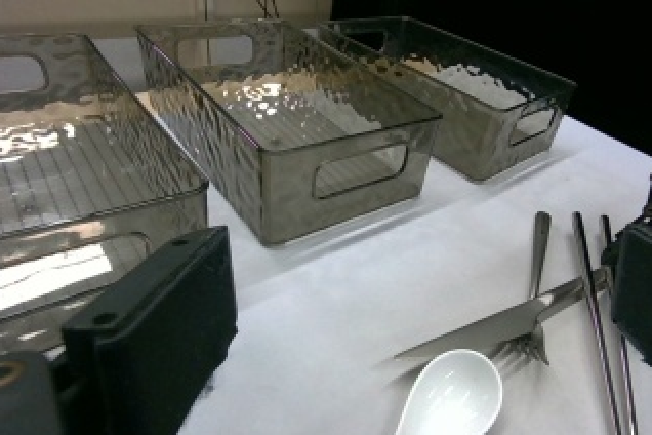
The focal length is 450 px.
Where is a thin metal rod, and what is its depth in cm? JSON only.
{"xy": [587, 278], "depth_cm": 33.6}
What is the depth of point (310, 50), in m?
0.471
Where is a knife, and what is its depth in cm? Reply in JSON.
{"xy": [511, 323], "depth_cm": 28.6}
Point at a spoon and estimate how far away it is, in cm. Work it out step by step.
Location: (458, 392)
Opposite edges: (408, 395), (487, 430)
Size in pixels = √((487 - 408)² + (430 - 395)²) = 86 px
Physical size ≈ 4.4 cm
Distance from the camera = focal length · physical size / size in pixels = 450 · 4.4 / 86 = 23.0 cm
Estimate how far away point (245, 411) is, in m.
0.216
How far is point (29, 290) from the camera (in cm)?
24.8
